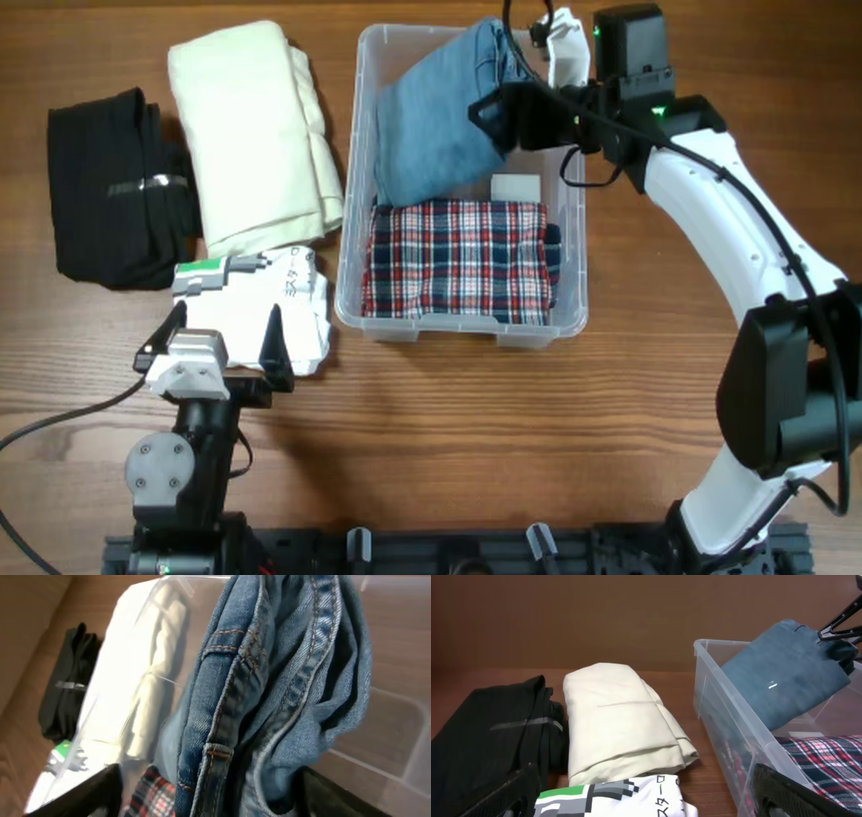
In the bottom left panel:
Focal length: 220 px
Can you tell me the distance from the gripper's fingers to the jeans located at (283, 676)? 5.2cm
